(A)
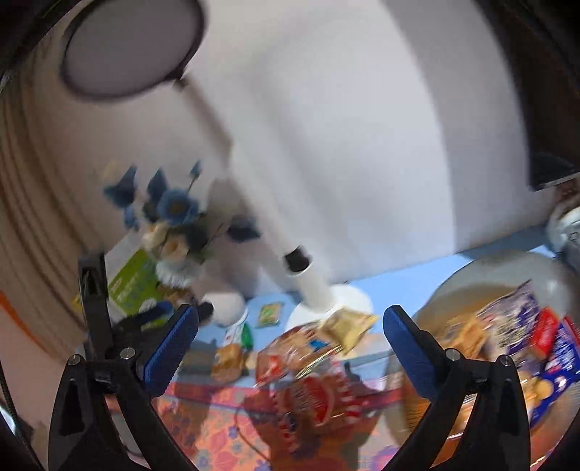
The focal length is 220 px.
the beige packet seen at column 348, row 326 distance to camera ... 29 cm
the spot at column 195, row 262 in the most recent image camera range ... 38 cm
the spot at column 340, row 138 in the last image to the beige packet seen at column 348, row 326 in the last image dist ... 26 cm
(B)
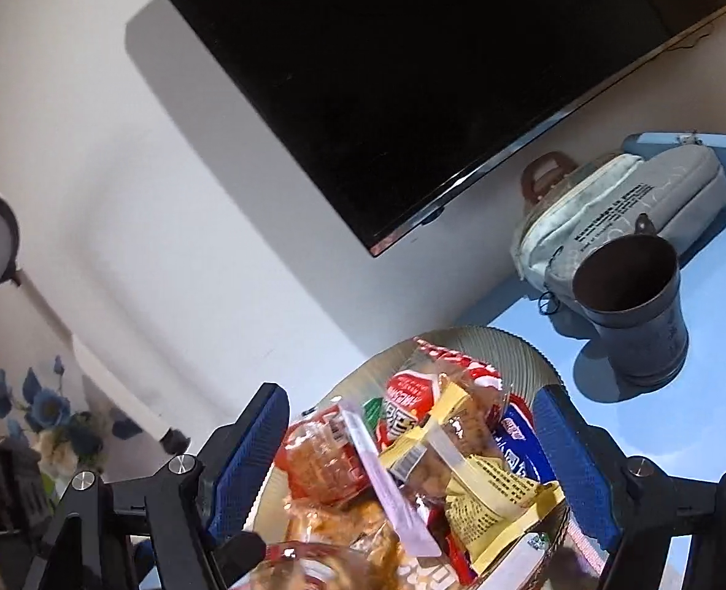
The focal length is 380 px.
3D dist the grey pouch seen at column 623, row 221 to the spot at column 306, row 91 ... 28 cm
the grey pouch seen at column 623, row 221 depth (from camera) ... 26 cm
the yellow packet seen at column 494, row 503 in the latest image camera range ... 16 cm
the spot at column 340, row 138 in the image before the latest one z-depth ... 27 cm
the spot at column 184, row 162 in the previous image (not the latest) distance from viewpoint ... 34 cm
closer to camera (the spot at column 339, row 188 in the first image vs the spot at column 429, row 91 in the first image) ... The spot at column 429, row 91 in the first image
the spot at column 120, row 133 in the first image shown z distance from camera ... 32 cm
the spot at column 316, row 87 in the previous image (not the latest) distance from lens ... 23 cm
